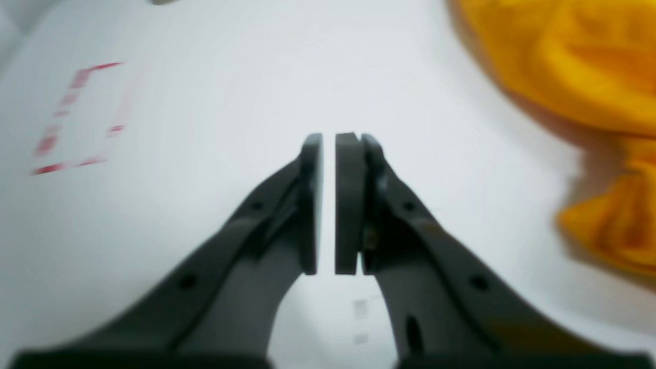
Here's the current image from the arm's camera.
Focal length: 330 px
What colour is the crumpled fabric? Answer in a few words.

Yellow-orange.

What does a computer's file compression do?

It makes files smaller so they take up less storage space and are quicker to send.

Need the camera-distance difference: the point at (x=129, y=136) minus the point at pixel (x=609, y=44). Report lengths in cm. Answer in JSON.

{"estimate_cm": 11.6}

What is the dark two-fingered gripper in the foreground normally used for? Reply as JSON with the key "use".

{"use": "grasping and holding objects"}

distance camera the red-tape rectangle at pixel (x=78, y=117)
Report lengths in cm. Answer in JSON.

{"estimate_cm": 35.7}

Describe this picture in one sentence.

A dark two-fingered gripper points across a pale surface, with a crumpled piece of cloth at the right and a marked-out rectangle at the left.

